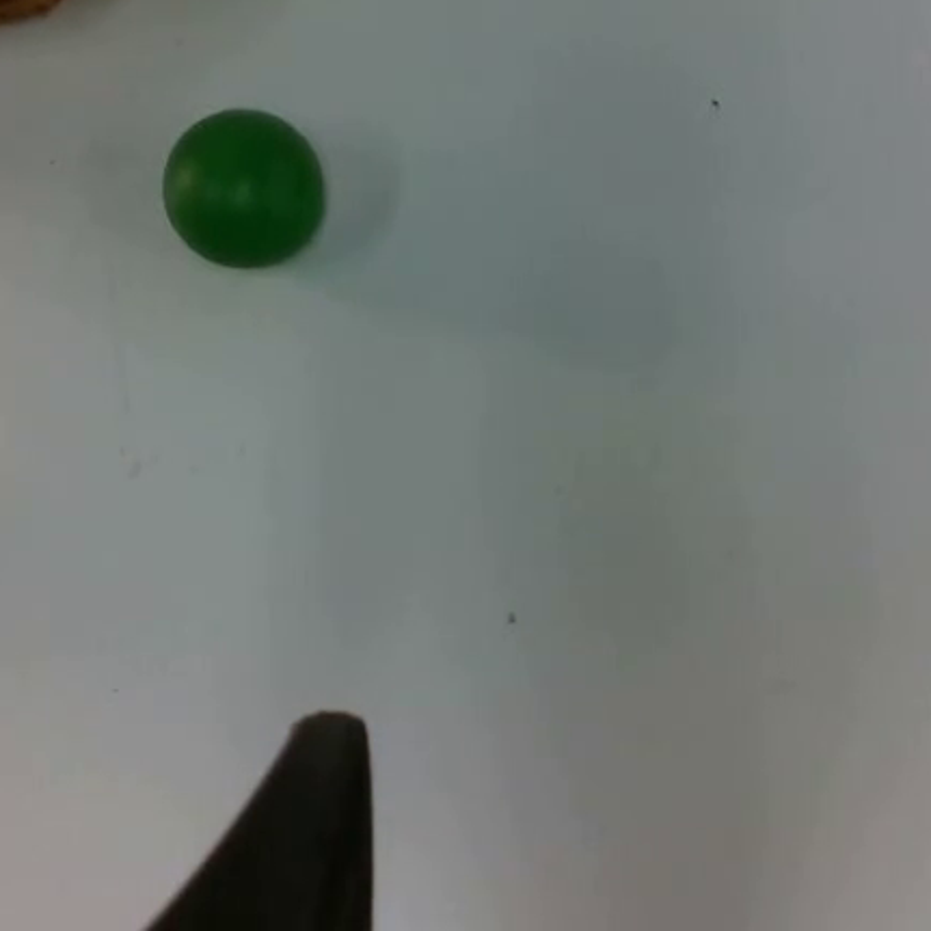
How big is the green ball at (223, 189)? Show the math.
Physical size: about 4.5 cm
Edges: (163, 189), (325, 189)
Size in pixels = 325 - 163 = 162 px
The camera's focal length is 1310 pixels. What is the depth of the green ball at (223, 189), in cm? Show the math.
Distance from the camera = focal length * physical size / size in pixels = 1310 * 4.5 / 162 = 36.4 cm
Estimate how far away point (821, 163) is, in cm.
39.8
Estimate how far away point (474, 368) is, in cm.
38.2
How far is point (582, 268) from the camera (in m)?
0.390
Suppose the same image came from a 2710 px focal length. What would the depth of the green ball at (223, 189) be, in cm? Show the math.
Distance from the camera = focal length * physical size / size in pixels = 2710 * 4.5 / 162 = 75.3 cm
